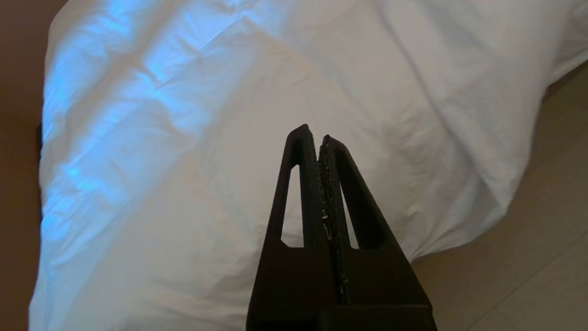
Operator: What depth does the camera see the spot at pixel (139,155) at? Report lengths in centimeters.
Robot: Depth: 71.2 centimeters.
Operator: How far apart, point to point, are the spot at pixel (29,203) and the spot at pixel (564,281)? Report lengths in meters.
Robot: approx 2.236 meters
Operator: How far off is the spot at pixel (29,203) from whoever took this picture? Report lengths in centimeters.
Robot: 173.7 centimeters or so.
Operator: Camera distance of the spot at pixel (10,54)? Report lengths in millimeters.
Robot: Approximately 2011 millimeters.
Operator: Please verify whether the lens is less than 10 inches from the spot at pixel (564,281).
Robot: no
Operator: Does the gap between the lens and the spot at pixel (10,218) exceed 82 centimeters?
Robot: yes
